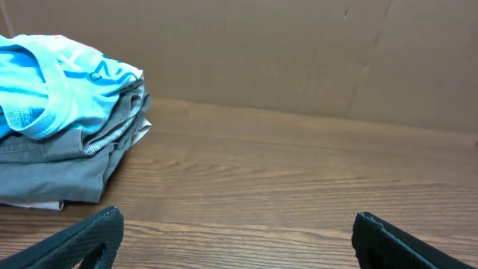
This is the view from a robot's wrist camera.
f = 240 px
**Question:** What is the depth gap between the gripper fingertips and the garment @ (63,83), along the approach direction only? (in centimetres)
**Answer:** Looks like 21 cm.

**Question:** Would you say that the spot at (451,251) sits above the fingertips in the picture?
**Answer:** No.

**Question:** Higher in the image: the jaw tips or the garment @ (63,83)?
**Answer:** In the image, the garment @ (63,83) appears higher than the jaw tips.

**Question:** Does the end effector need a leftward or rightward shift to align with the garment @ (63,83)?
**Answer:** It's left for the garment @ (63,83).

